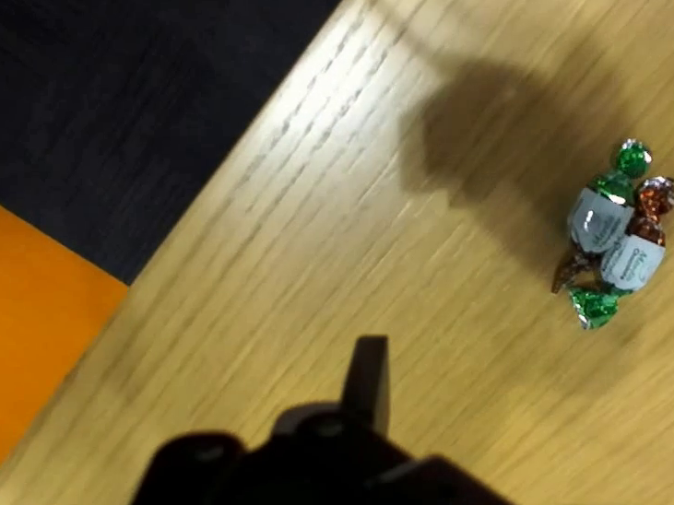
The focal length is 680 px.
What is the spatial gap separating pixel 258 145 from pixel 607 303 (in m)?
0.145

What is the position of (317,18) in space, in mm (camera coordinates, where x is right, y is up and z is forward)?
(-22, 307, 921)

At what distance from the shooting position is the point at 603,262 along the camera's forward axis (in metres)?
0.246

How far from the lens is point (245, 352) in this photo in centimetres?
29.5

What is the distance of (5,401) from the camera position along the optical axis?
122.1 cm

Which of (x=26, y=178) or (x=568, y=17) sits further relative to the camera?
(x=26, y=178)

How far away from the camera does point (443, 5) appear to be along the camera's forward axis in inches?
9.08

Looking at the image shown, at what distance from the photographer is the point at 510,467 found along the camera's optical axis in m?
0.306

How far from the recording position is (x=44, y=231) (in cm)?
108.6

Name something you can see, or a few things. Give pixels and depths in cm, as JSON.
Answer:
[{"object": "wooden table", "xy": [289, 265], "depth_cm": 27.6}]

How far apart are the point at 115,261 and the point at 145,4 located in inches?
14.86

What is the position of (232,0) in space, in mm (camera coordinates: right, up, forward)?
(-130, 325, 923)

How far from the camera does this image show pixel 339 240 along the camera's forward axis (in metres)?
0.269

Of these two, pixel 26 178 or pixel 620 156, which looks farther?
pixel 26 178

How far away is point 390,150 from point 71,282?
3.158ft

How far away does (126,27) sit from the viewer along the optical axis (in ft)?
3.126

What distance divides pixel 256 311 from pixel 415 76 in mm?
115

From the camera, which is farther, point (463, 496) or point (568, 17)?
point (568, 17)
